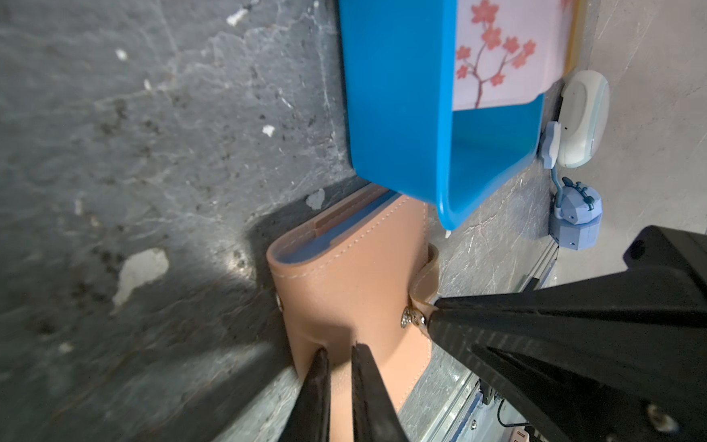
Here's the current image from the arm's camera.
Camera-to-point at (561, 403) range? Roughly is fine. approximately 4 inches
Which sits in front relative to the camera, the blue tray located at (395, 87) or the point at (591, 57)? the blue tray located at (395, 87)
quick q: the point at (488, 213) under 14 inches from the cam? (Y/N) Y
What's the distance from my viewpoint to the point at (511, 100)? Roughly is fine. approximately 3 inches
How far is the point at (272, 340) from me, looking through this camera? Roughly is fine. approximately 4 inches
